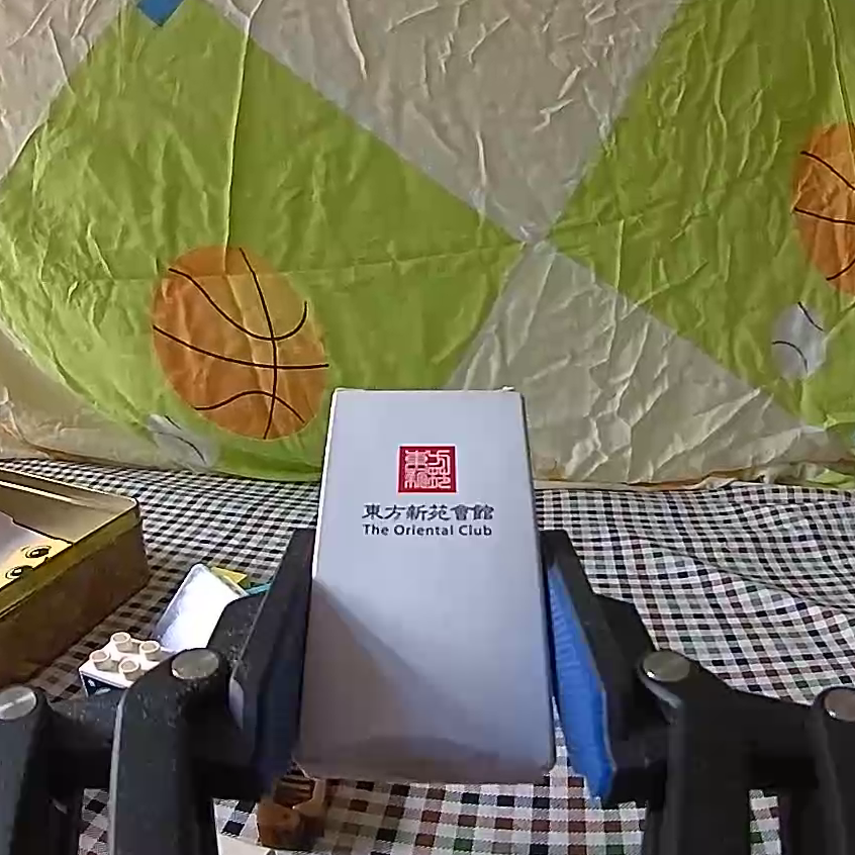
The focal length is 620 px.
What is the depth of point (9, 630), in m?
0.23
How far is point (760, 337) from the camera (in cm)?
47.9
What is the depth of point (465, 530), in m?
0.11
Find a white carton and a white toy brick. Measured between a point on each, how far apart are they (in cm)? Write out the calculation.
White carton: pixel (432, 580), depth: about 10.3 cm
White toy brick: pixel (123, 658), depth: about 21.7 cm
Difference in the image plane: about 14.8 cm
Depth difference = 21.7 - 10.3 = 11.4 cm
Straight-line distance = sqrt(difference in the image plane^2 + depth difference^2) = sqrt(14.8^2 + 11.4^2) = 18.7 cm
